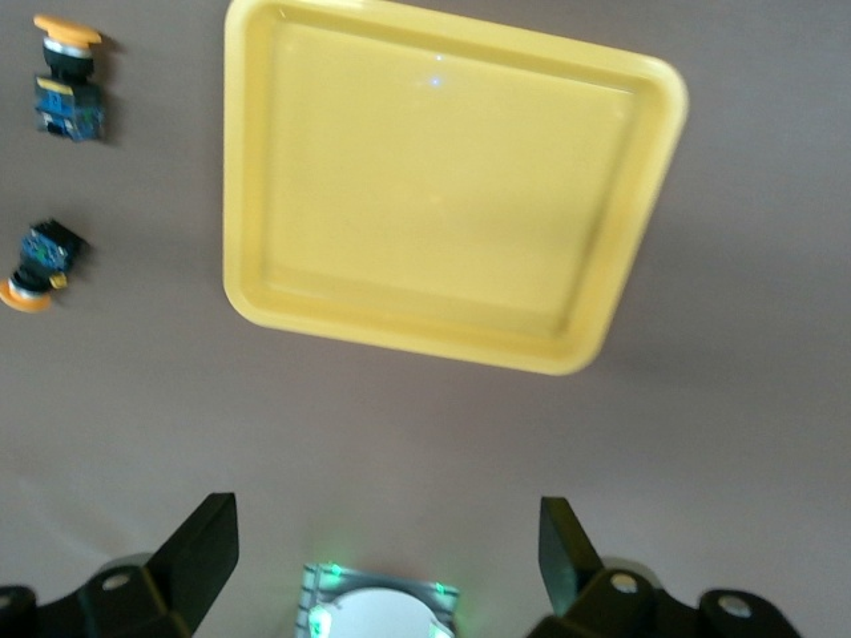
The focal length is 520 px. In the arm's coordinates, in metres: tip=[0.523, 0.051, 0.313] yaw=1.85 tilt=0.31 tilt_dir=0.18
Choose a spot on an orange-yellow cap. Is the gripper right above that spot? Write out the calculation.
Orange-yellow cap: at (72, 33)
Going straight down, the gripper lands at: (422, 241)
Error right in the picture ≈ -0.243 m
Error up in the picture ≈ 0.160 m
Picture right, in the arm's axes = (cos(yaw), sin(yaw)) = (cos(1.85), sin(1.85)) = (-0.276, 0.961)
Picture up, in the arm's axes = (-sin(yaw), cos(yaw)) = (-0.961, -0.276)
Move = error right · picture right + error up · picture up = -0.243 · (-0.276, 0.961) + 0.160 · (-0.961, -0.276) = (-0.087, -0.278) m
Target = tip + move = (0.523, 0.051) + (-0.087, -0.278) = (0.436, -0.227) m
Distance to move = √((-0.087)² + (-0.278)²) = 0.291 m
Lined up (within 0.02 m)? 0.291 ≥ 0.02, so no
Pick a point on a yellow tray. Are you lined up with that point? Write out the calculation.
Yellow tray: at (444, 178)
Going straight down, the gripper lands at: (422, 241)
Error right in the picture ≈ 0.019 m
Error up in the picture ≈ 0.053 m
Picture right, in the arm's axes = (cos(yaw), sin(yaw)) = (cos(1.85), sin(1.85)) = (-0.276, 0.961)
Picture up, in the arm's axes = (-sin(yaw), cos(yaw)) = (-0.961, -0.276)
Move = error right · picture right + error up · picture up = 0.019 · (-0.276, 0.961) + 0.053 · (-0.961, -0.276) = (-0.056, 0.004) m
Target = tip + move = (0.523, 0.051) + (-0.056, 0.004) = (0.467, 0.055) m
Distance to move = √((-0.056)² + 0.004²) = 0.056 m
Lined up (within 0.02 m)? 0.056 ≥ 0.02, so no
